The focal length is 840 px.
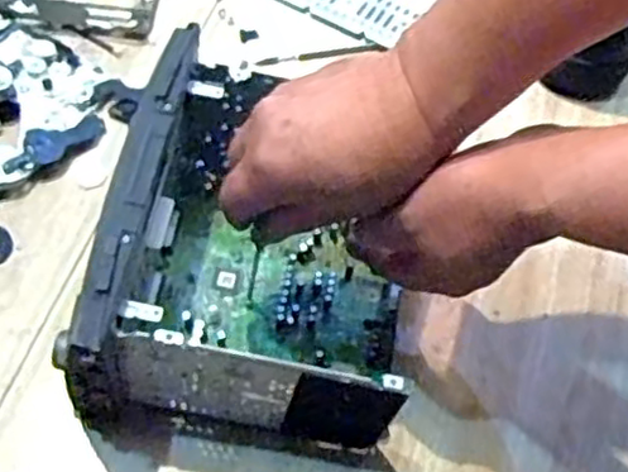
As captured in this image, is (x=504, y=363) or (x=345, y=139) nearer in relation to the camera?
(x=345, y=139)

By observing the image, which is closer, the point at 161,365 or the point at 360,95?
the point at 360,95

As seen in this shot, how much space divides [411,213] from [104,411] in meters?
0.229

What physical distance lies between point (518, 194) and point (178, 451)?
261 mm

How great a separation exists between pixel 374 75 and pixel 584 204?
11.4cm

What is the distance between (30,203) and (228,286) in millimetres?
152

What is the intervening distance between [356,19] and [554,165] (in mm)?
365

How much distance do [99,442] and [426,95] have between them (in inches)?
11.16

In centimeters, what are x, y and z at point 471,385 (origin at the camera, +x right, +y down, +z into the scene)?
(10.2, 9.6, 53.9)

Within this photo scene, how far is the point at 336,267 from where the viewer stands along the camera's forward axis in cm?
55.1

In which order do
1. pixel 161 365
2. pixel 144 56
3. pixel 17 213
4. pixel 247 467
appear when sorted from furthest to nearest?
pixel 144 56
pixel 17 213
pixel 247 467
pixel 161 365

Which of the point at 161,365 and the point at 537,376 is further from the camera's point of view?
the point at 537,376

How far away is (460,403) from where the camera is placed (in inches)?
20.94

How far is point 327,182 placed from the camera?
1.266 feet

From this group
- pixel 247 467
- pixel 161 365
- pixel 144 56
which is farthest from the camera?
pixel 144 56

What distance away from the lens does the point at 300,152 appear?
1.243 ft

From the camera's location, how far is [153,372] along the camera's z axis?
17.72 inches

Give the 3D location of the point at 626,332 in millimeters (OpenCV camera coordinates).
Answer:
(210, 65, 565)

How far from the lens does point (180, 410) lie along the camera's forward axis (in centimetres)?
50.2

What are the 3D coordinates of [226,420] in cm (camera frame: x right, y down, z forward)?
(-5.2, 11.1, 50.2)

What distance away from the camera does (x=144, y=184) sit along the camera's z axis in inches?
17.74

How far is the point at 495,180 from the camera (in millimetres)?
371

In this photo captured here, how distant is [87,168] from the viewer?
1.936ft
